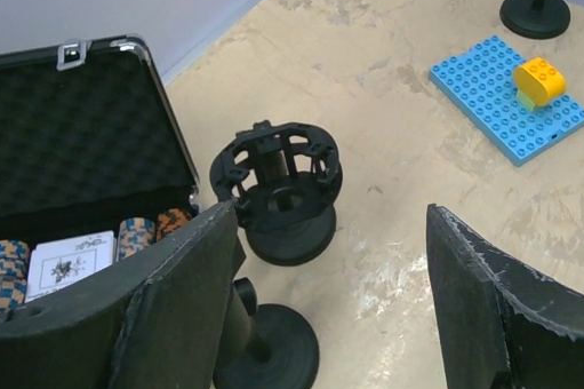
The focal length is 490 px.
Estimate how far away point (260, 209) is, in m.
0.409
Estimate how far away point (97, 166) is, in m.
0.548
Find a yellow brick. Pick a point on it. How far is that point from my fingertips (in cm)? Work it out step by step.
Where the fingertips would meet: pixel (329, 214), depth: about 14.8 cm
Yellow brick: pixel (538, 78), depth: about 62.2 cm
Ahead = object depth - fingertip depth = 62.2 - 14.8 = 47.4 cm
Right of the fingertips: about 24.0 cm
Down from the fingertips: about -9.4 cm
Distance = sqrt(ahead^2 + right^2 + down^2) = sqrt(47.4^2 + 24.0^2 + (-9.4)^2) = 54.0 cm
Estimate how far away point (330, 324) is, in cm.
52.6
